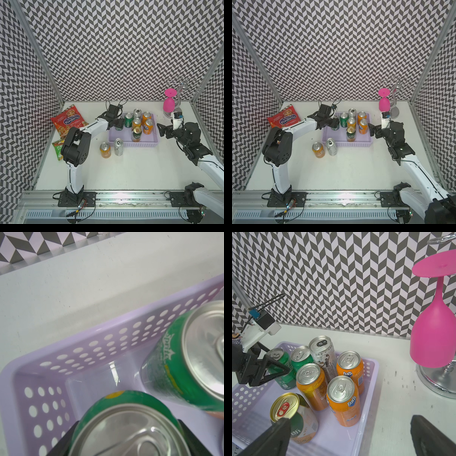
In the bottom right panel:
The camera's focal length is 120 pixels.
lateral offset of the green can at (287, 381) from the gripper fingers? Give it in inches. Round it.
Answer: left 6
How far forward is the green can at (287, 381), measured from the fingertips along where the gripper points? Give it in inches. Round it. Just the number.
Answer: 9
